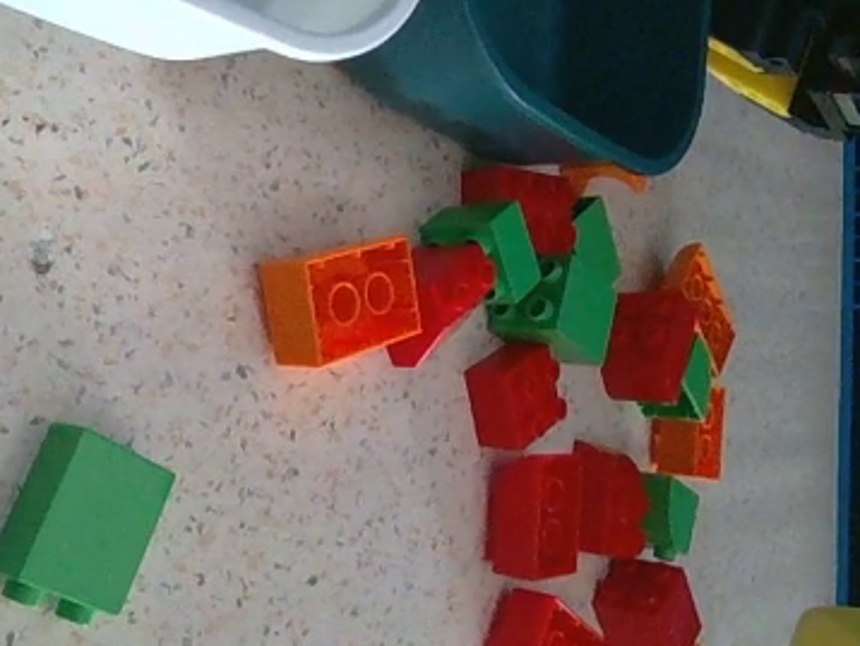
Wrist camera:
3.3 in of clearance, enough for the lone green brick?
[A] No
[B] Yes
B

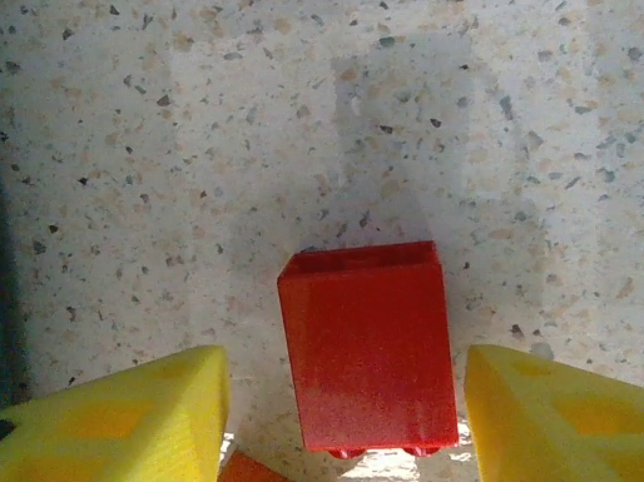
2.3 in of clearance, enough for the red brick?
[A] Yes
[B] No
A

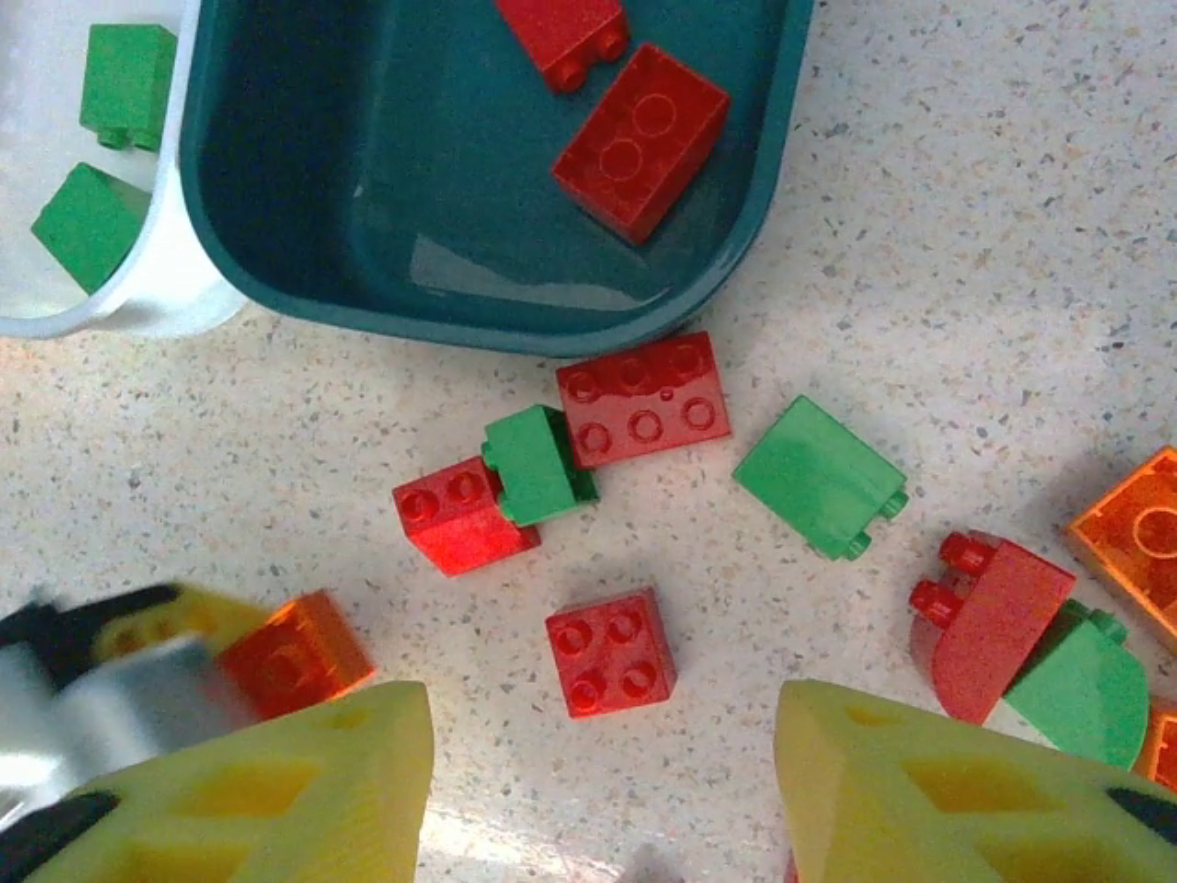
0.9 in of clearance, enough for the small red square brick?
[A] Yes
[B] No
B

